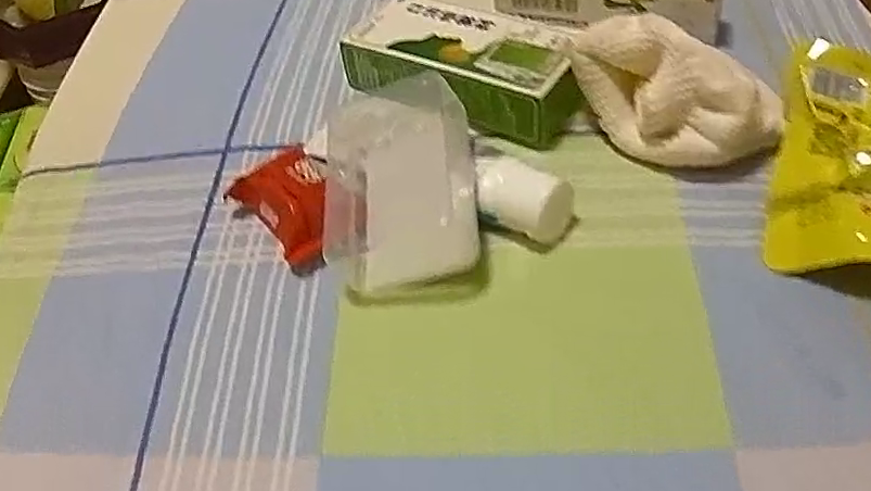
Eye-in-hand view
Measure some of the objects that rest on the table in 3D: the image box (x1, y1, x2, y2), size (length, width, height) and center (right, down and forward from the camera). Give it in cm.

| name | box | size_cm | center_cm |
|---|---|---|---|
| clear plastic container | [324, 74, 482, 297] | [9.2, 6.0, 3.3] | [-1.3, -2.5, 34.5] |
| red snack packet | [227, 146, 325, 268] | [5.5, 3.7, 2.1] | [-6.2, -1.8, 35.4] |

